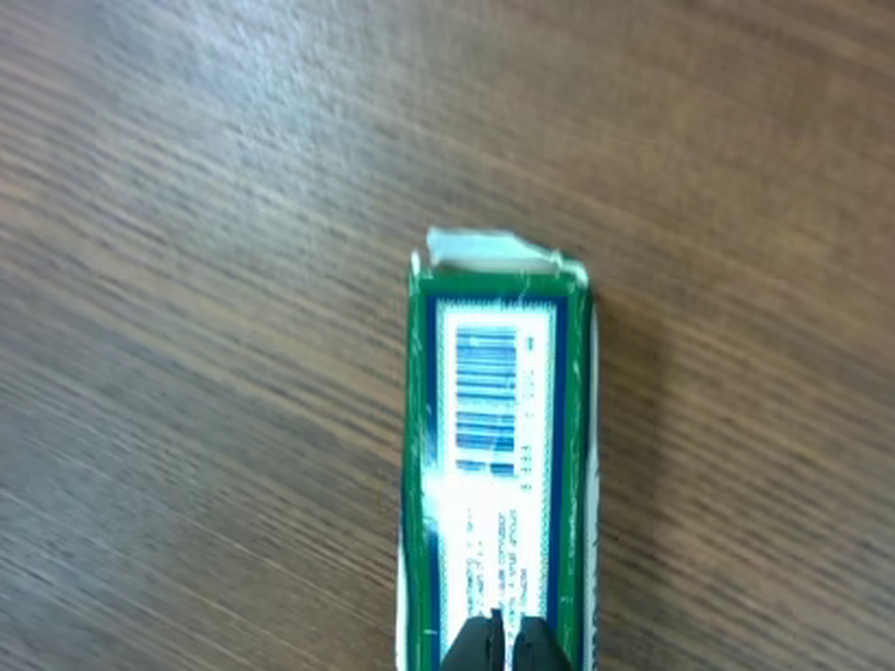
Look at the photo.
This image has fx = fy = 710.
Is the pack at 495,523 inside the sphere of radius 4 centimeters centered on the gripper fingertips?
yep
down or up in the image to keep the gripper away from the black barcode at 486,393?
down
